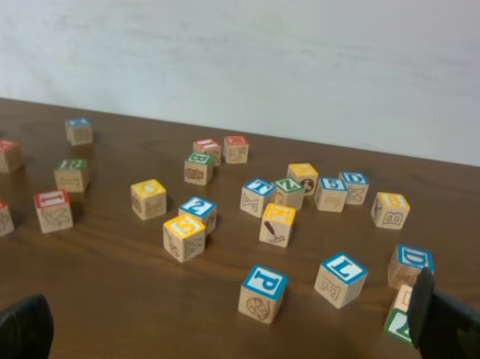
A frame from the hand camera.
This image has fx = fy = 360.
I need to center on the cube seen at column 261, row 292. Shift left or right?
right
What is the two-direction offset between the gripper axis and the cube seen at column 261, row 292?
right by 2.5 cm, down by 11.3 cm
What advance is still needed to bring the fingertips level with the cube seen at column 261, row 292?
15.1 cm
